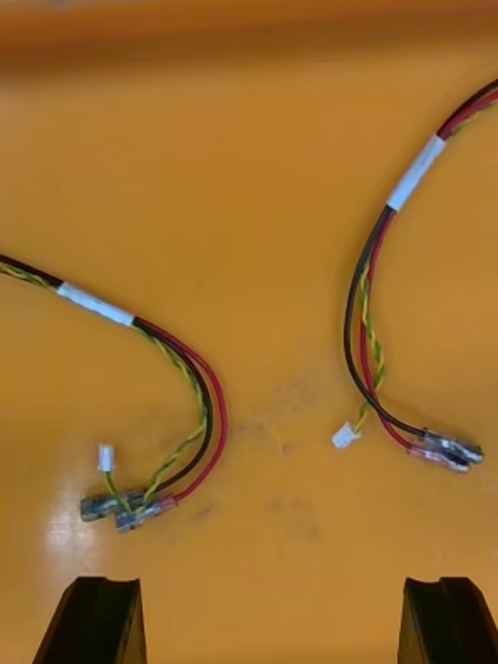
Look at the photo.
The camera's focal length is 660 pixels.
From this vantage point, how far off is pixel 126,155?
18.8 cm
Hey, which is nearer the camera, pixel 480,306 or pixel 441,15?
pixel 441,15
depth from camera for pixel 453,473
22.8 cm
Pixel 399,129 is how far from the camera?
18.3 cm
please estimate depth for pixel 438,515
23.5 cm
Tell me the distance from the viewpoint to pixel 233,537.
24.0 cm
